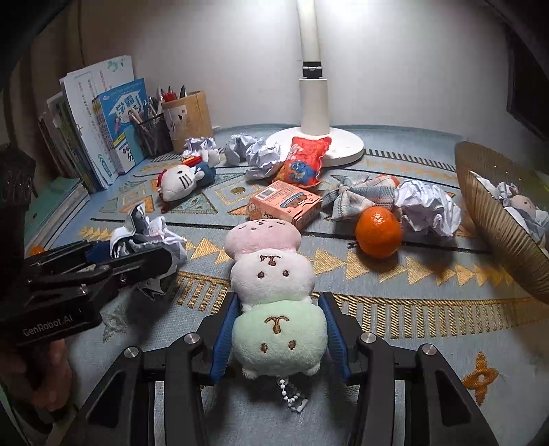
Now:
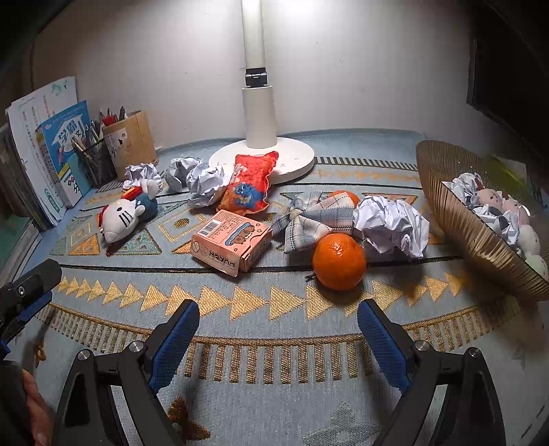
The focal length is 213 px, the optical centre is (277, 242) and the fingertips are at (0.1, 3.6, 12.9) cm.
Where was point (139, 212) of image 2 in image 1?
[198, 177]
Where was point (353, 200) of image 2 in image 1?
[395, 182]
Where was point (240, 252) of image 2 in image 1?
[293, 214]
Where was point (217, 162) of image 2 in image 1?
[274, 141]
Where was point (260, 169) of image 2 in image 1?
[315, 151]
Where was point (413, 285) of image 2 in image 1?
[443, 268]
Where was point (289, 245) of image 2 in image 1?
[336, 213]
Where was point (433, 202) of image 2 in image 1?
[466, 195]
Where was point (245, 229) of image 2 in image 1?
[298, 197]
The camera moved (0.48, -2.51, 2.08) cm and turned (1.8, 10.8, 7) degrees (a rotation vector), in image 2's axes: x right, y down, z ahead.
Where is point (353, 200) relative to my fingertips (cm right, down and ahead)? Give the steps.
Same point in image 1: (395, 182)
Lens distortion: too large to triangulate
Depth ≈ 16.3 cm
Right of the camera ≈ 6.2 cm
Down from the camera ≈ -3.5 cm
From the fingertips = (right, down, depth) − fingertips = (6.2, -3.5, 16.3) − (0.1, 3.6, 12.9) = (6.1, -7.1, 3.4) cm
Would closing now pinch that exact spot? no
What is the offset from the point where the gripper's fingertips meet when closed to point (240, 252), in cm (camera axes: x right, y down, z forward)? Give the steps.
Same point in image 1: (293, 214)
Lens distortion: small
Without the rotation = (293, 214) rotated by (-1.8, -10.8, -7) degrees = (250, 221)
Shift in y = 221 − 252 = -31 px
Pixels from centre = 221 − 242 = -21 px
Depth = (focal length × move down − pixels from centre × move ahead) / shift = (213 × (-2.51) − (-21) × 2.08) / (-31) = (-534.63 − (-43.68)) / (-31) = -490.95 / (-31) = 15.8 cm
Right of the camera = (x − centre x) × depth / focal length = (240 − 277) × 15.8 / 213 = -2.7 cm
Down from the camera = (y − centre y) × depth / focal length = (252 − 242) × 15.8 / 213 = 0.7 cm
From the fingertips = (right, down, depth) − fingertips = (-2.7, 0.7, 15.8) − (0.1, 3.6, 12.9) = (-2.8, -2.9, 2.9) cm
Would closing now pinch that exact spot? no
